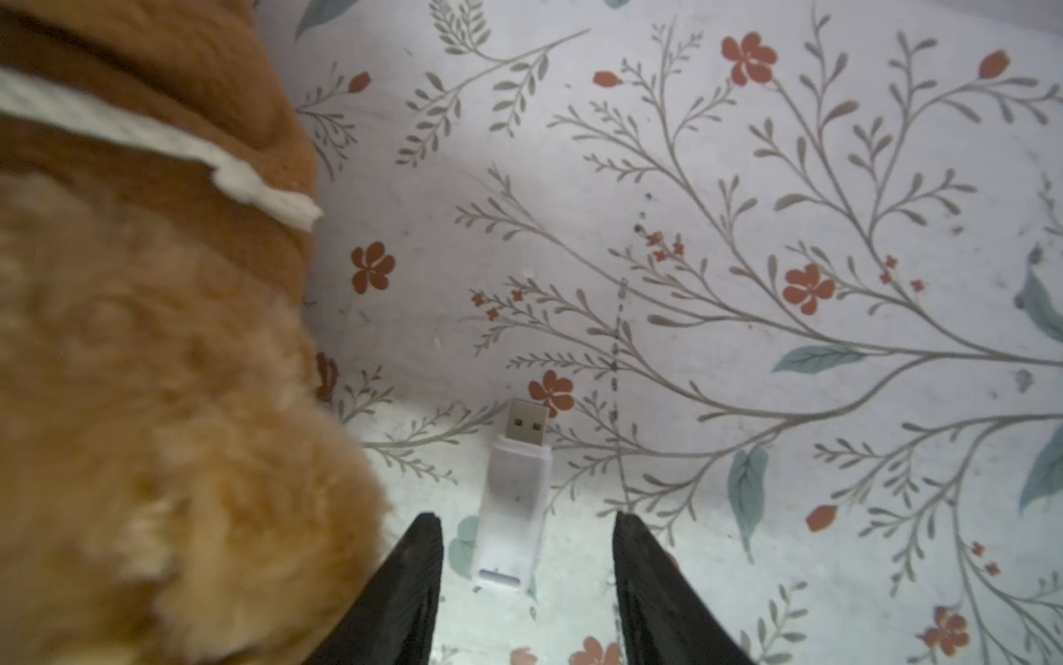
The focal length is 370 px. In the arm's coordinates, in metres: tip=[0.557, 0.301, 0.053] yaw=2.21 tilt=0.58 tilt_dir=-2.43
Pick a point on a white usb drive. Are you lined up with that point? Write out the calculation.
White usb drive: at (516, 500)
Spot straight below the gripper: (533, 501)
Offset right in the picture ≈ -0.006 m
Offset up in the picture ≈ 0.001 m
Picture right, in the arm's axes = (cos(yaw), sin(yaw)) = (cos(2.21), sin(2.21)) = (-0.597, 0.803)
Picture up, in the arm's axes = (-sin(yaw), cos(yaw)) = (-0.803, -0.597)
Move = offset right × picture right + offset up × picture up = -0.006 × (-0.597, 0.803) + 0.001 × (-0.803, -0.597) = (0.003, -0.005) m
Target = tip + move = (0.557, 0.301) + (0.003, -0.005) = (0.560, 0.296) m
Distance to move = √(0.003² + (-0.005)²) = 0.006 m
Lined up (within 0.02 m)? 0.006 < 0.02, so yes
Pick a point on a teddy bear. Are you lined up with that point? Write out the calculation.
Teddy bear: at (145, 403)
Spot straight below the gripper: (533, 501)
Offset right in the picture ≈ -0.051 m
Offset up in the picture ≈ 0.035 m
Picture right, in the arm's axes = (cos(yaw), sin(yaw)) = (cos(2.21), sin(2.21)) = (-0.597, 0.803)
Picture up, in the arm's axes = (-sin(yaw), cos(yaw)) = (-0.803, -0.597)
Move = offset right × picture right + offset up × picture up = -0.051 × (-0.597, 0.803) + 0.035 × (-0.803, -0.597) = (0.002, -0.062) m
Target = tip + move = (0.557, 0.301) + (0.002, -0.062) = (0.559, 0.239) m
Distance to move = √(0.002² + (-0.062)²) = 0.062 m
Lined up (within 0.02 m)? 0.062 ≥ 0.02, so no
